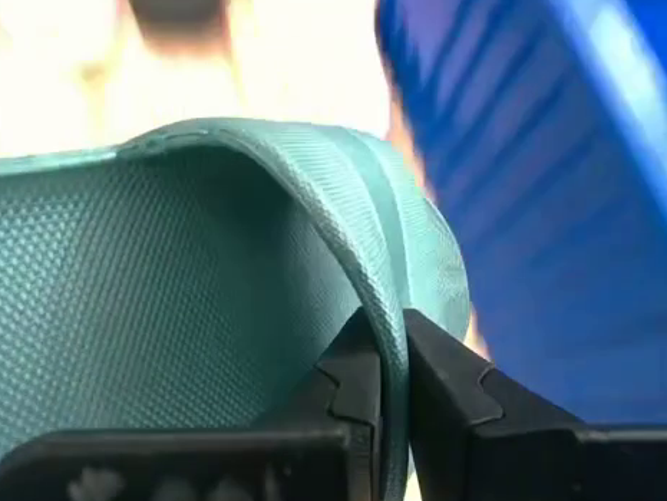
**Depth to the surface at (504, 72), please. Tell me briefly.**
Approximately 25.0cm.

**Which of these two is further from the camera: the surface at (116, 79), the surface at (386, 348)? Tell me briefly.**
The surface at (116, 79) is more distant.

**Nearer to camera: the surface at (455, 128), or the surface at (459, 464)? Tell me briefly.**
The surface at (459, 464), I think.

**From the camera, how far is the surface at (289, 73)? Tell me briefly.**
It's 37.4cm away.

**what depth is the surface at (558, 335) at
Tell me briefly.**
25.5cm from the camera.

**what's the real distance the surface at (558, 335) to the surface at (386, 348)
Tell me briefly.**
Best guess: 21.0cm.

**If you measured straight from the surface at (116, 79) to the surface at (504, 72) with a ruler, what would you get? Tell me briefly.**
approx 29.2cm

